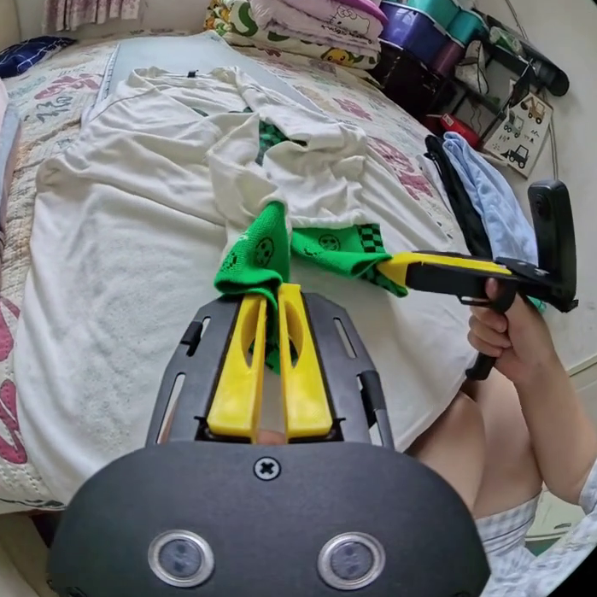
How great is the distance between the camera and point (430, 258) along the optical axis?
0.211 m

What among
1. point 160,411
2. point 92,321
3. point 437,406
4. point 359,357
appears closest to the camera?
point 160,411

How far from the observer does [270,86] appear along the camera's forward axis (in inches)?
20.17

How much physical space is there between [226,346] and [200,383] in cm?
1.8

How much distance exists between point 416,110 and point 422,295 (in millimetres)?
2238

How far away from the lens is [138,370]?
0.516 feet

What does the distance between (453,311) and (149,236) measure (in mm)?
421

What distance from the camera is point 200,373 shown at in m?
0.074

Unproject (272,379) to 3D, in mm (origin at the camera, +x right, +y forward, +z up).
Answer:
(-21, 199, -70)

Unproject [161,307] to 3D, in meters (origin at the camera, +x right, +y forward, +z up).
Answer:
(-0.116, 0.184, -0.010)

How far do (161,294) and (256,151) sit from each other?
241mm

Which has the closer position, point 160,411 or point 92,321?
point 160,411

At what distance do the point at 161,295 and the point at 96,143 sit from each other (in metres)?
0.261

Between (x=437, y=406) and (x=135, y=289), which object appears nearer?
(x=135, y=289)

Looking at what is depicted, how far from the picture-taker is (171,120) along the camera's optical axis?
287 millimetres

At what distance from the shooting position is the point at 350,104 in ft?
2.371

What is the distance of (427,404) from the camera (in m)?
0.249

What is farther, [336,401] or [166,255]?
[166,255]

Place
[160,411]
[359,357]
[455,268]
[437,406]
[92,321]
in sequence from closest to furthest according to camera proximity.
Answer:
[160,411] → [359,357] → [92,321] → [455,268] → [437,406]

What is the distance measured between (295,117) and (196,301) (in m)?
0.457

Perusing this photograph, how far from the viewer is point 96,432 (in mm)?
123

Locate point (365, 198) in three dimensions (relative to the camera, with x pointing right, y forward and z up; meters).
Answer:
(0.114, 0.372, 0.164)

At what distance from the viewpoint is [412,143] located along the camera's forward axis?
2.449 ft
